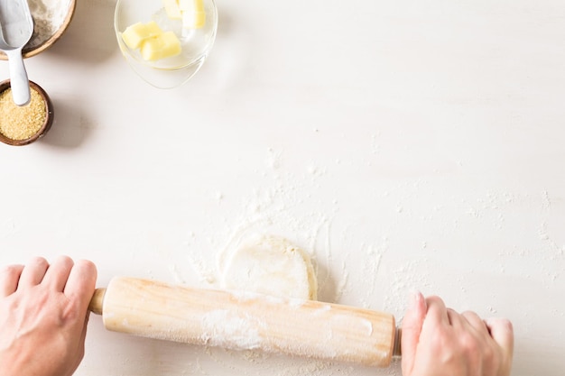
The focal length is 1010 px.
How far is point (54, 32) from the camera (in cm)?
97.3
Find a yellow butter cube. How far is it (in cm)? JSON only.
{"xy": [140, 33], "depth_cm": 95.7}
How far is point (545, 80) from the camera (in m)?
0.99
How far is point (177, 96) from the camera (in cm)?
99.2
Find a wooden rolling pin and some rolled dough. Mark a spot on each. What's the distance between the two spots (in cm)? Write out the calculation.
Wooden rolling pin: pixel (246, 320), depth: about 90.7 cm
Rolled dough: pixel (271, 269), depth: about 96.6 cm
Offset in the image plane: about 4.7 cm
Depth offset = 96.6 - 90.7 = 5.9 cm
Distance = sqrt(offset in the image plane^2 + depth offset^2) = sqrt(4.7^2 + 5.9^2) = 7.5 cm
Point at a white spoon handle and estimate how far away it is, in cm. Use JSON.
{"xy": [18, 77], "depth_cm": 94.3}
